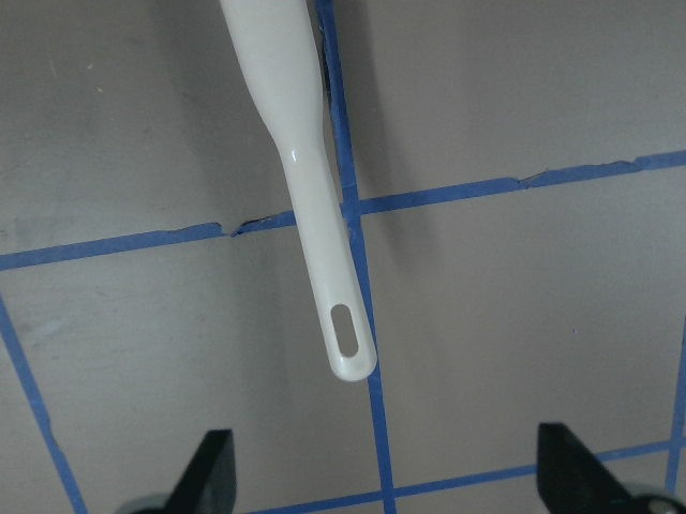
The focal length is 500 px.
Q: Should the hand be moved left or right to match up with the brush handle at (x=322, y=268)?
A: left
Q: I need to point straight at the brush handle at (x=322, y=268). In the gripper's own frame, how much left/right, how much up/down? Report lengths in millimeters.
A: 24 left, then 44 up
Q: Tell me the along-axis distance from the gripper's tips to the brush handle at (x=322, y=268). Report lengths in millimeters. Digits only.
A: 91
